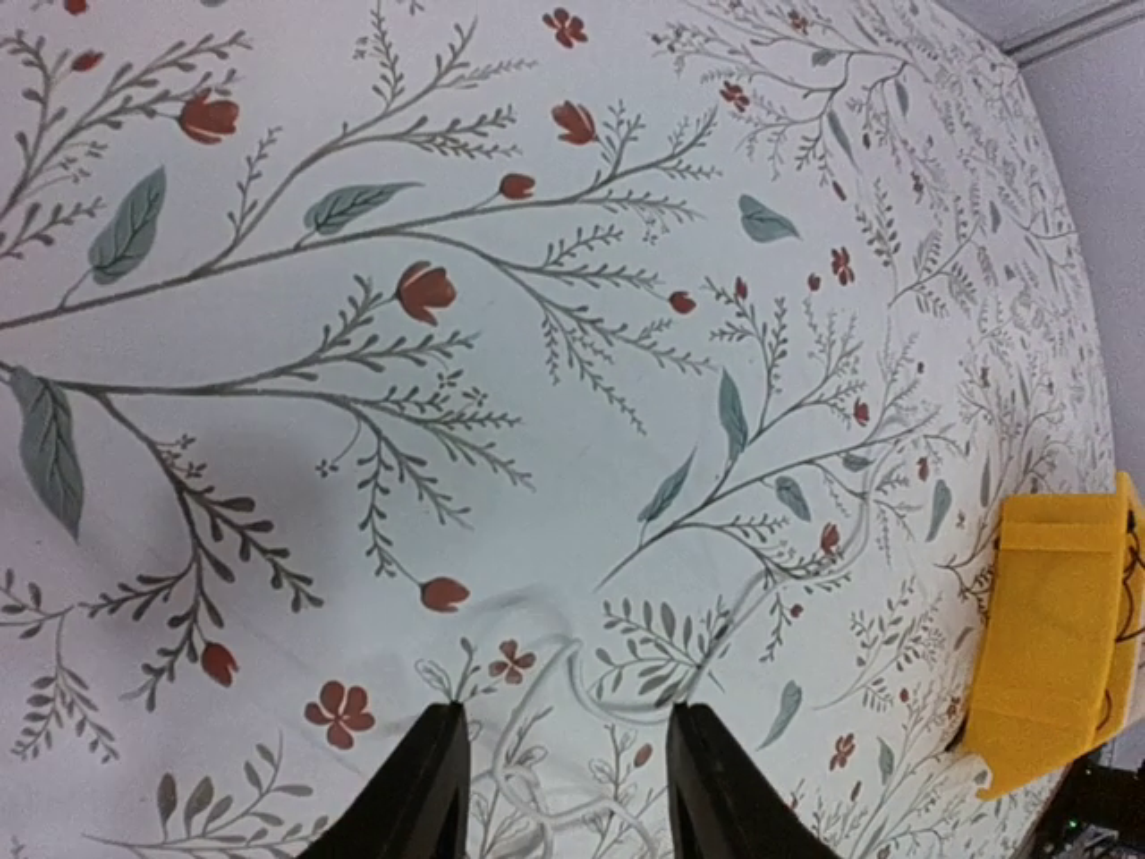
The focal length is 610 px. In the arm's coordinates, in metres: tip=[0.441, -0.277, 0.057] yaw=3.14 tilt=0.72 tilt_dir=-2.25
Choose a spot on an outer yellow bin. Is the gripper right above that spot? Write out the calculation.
Outer yellow bin: at (1051, 689)
Where the gripper would land: (460, 649)
Offset right in the image ≈ 0.277 m
Offset up in the image ≈ -0.073 m
Image right, in the arm's axes = (cos(yaw), sin(yaw)) = (cos(3.14), sin(3.14)) = (-1.000, 0.002)
Image up, in the arm's axes = (-sin(yaw), cos(yaw)) = (-0.002, -1.000)
Move = offset right × image right + offset up × image up = 0.277 × (-1.000, 0.002) + (-0.073) × (-0.002, -1.000) = (-0.277, 0.074) m
Target = tip + move = (0.441, -0.277) + (-0.277, 0.074) = (0.164, -0.203) m
Distance to move = √((-0.277)² + 0.074²) = 0.287 m
Lined up (within 0.02 m)? 0.287 ≥ 0.02, so no
